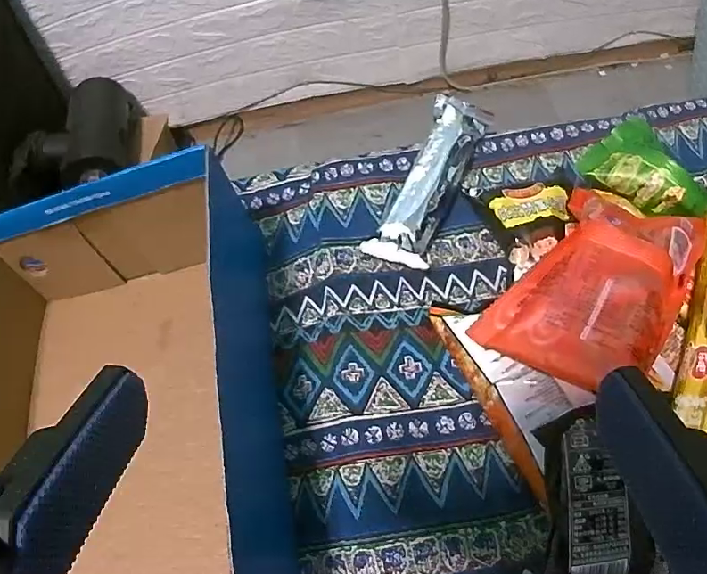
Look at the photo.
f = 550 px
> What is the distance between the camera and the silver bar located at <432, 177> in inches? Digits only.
15.1
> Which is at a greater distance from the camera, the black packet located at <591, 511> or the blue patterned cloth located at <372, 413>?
blue patterned cloth
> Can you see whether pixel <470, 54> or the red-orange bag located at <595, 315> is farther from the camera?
pixel <470, 54>
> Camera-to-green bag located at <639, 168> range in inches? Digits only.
13.1
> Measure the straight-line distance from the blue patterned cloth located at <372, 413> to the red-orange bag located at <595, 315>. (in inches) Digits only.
5.6
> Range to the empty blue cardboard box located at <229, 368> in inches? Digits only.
10.5
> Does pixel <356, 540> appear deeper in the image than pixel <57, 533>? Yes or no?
Yes
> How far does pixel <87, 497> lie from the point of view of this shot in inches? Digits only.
3.2
